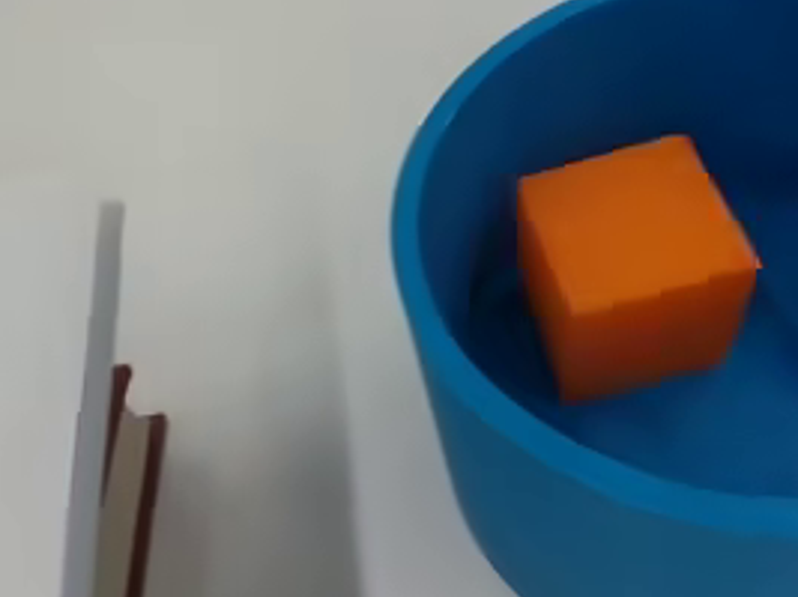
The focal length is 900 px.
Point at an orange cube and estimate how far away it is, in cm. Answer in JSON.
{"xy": [632, 261], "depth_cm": 25.0}
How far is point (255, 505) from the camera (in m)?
0.297
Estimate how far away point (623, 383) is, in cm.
28.3
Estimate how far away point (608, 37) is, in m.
0.246
